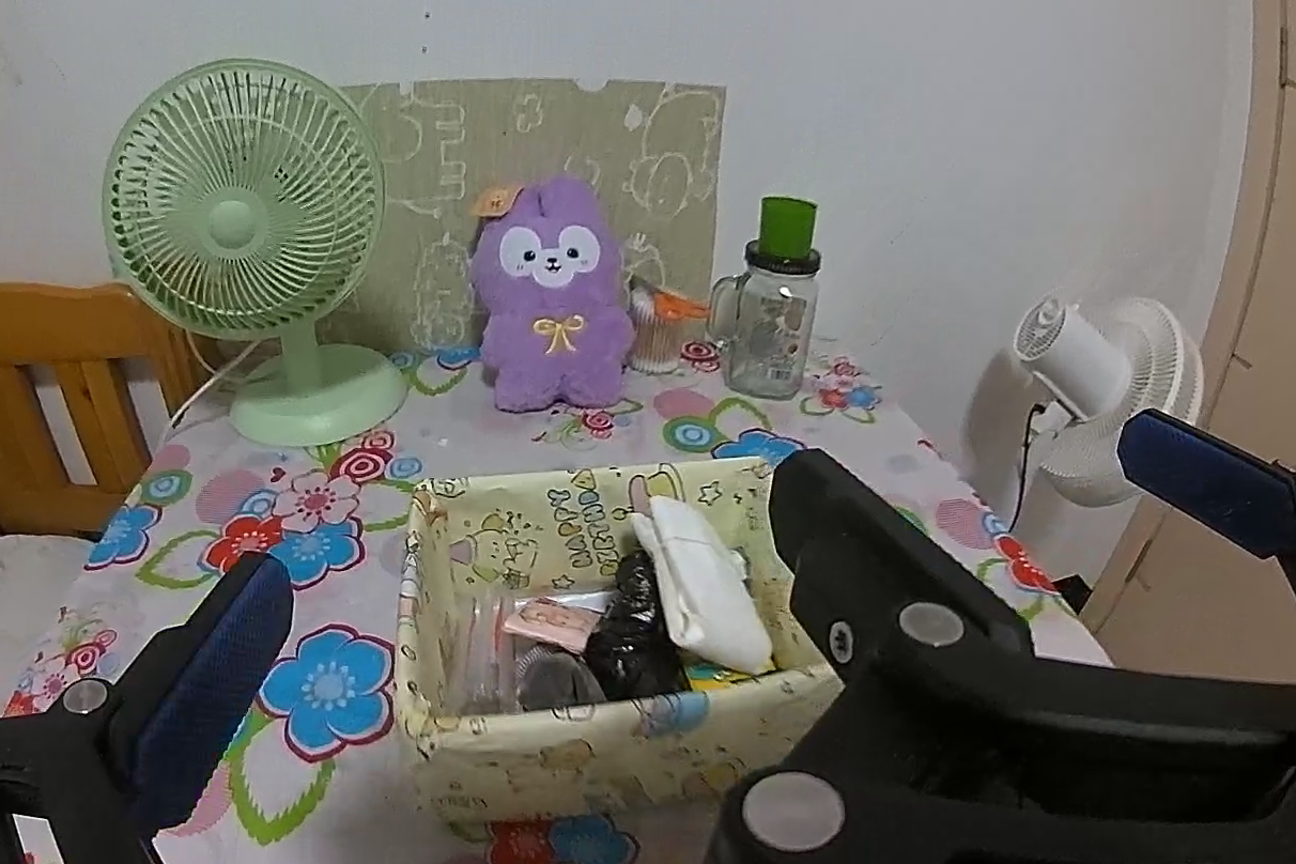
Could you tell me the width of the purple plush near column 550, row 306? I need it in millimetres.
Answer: Maybe 143 millimetres.
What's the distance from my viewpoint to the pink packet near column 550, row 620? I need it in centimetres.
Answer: 30.6 centimetres, roughly.
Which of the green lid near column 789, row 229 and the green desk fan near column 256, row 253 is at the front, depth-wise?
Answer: The green desk fan, by the look of it.
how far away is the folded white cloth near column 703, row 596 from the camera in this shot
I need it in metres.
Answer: The depth is 0.282 metres.
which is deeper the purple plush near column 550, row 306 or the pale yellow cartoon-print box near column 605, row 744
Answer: The purple plush, it's more distant.
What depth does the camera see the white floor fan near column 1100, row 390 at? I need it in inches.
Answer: Roughly 24.0 inches.
